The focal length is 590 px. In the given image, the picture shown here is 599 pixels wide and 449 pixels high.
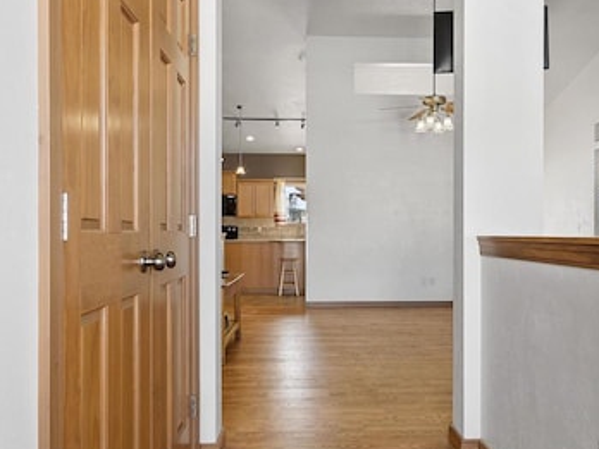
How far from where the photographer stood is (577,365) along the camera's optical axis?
1656mm

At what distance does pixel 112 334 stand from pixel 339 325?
460 cm

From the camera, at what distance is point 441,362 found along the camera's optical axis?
4267 millimetres

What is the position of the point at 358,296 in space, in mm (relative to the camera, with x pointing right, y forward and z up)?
(744, 7235, -902)

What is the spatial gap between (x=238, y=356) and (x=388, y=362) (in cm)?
114

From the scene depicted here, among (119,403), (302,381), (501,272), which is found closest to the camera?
(119,403)

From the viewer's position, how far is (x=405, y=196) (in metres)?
7.28

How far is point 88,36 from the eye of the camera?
126 cm

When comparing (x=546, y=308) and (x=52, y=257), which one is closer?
(x=52, y=257)

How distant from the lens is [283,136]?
12.5 metres

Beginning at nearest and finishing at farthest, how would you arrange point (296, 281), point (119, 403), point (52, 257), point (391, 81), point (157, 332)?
point (52, 257) < point (119, 403) < point (157, 332) < point (391, 81) < point (296, 281)

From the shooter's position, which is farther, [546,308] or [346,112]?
[346,112]

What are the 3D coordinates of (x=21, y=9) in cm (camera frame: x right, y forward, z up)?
(-44, 96, 34)

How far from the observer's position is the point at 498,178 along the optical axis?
2.63 metres

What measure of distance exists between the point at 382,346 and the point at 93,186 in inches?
152

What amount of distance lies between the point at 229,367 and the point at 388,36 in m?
4.67

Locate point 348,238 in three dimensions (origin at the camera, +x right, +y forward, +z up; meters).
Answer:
(0.62, 7.25, -0.17)

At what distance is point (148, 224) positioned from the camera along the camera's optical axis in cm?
175

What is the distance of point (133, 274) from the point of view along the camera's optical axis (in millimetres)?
1588

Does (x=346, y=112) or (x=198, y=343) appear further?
(x=346, y=112)

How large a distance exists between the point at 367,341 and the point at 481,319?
2.57 meters

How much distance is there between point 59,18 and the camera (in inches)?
42.8

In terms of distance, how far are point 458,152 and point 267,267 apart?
6.53 meters
